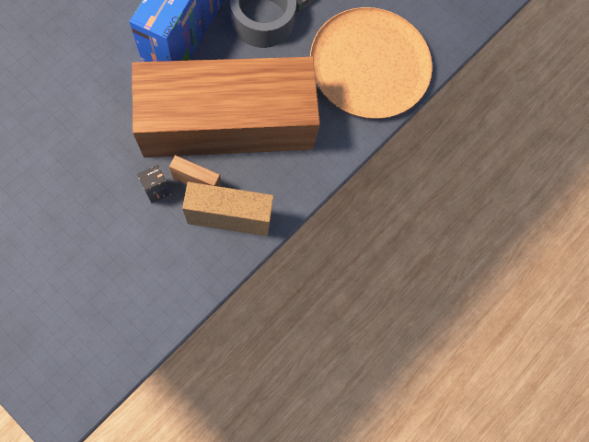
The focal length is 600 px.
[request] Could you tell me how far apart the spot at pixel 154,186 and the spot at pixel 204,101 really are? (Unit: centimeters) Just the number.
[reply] 13.6
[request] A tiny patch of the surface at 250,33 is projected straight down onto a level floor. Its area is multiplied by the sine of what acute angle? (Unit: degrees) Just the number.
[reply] 1
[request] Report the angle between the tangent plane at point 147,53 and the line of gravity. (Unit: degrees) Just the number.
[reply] 0
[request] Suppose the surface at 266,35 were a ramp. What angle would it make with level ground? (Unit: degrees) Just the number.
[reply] 89
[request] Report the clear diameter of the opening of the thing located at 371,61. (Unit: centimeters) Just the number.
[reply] 19.3
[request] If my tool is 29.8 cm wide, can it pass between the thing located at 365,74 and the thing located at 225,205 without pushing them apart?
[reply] No.
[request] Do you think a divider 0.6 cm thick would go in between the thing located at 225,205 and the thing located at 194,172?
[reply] Yes.
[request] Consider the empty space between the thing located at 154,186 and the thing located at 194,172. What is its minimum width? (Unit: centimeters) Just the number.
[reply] 1.3
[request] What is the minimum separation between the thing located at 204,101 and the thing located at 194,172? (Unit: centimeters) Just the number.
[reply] 1.8
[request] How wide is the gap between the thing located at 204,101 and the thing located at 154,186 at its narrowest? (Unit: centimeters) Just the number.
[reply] 3.5
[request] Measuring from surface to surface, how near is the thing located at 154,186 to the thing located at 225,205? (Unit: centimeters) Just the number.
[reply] 3.2
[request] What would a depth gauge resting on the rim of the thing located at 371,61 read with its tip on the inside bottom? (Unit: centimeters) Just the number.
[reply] 1.3
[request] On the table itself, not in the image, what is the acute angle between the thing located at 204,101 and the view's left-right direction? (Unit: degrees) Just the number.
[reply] 5
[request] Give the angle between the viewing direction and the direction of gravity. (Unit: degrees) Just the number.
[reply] 16
